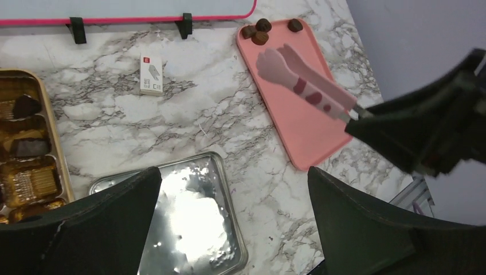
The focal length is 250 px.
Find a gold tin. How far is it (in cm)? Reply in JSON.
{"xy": [34, 175], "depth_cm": 25.3}
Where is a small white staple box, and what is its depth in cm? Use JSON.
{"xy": [151, 61], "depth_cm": 35.8}
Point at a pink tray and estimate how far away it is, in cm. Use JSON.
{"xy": [314, 137], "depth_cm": 52.4}
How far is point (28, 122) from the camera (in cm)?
25.5
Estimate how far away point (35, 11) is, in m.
0.281
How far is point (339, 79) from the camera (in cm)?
62.0
